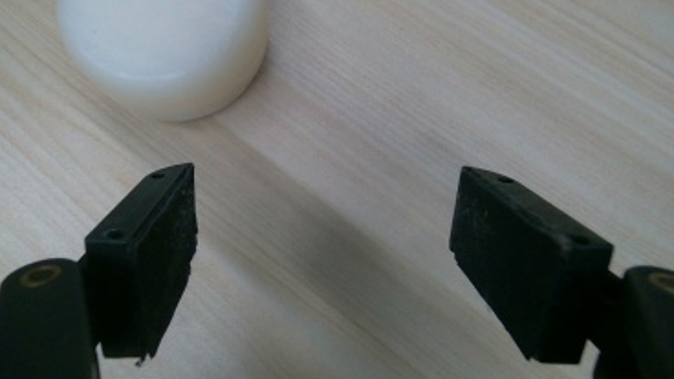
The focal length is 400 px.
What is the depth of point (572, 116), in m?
0.146
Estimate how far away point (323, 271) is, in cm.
13.8
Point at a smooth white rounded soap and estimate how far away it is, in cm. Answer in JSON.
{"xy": [163, 8], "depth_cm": 11.9}
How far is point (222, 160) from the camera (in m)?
0.146
